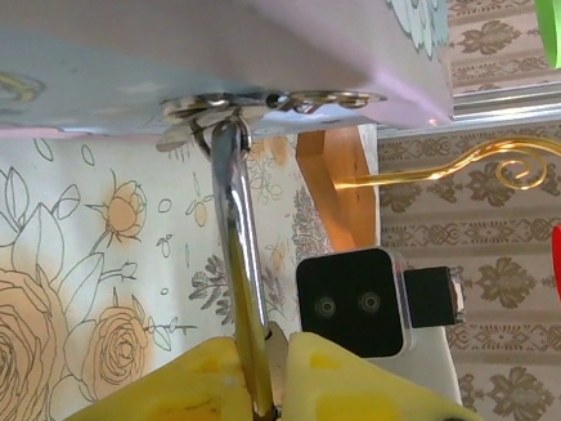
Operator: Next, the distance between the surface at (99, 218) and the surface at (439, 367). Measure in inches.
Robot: 5 in
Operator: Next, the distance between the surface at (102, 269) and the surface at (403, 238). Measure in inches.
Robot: 26 in
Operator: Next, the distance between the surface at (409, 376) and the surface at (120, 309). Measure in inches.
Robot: 4 in
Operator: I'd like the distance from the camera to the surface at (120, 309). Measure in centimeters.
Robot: 14 cm
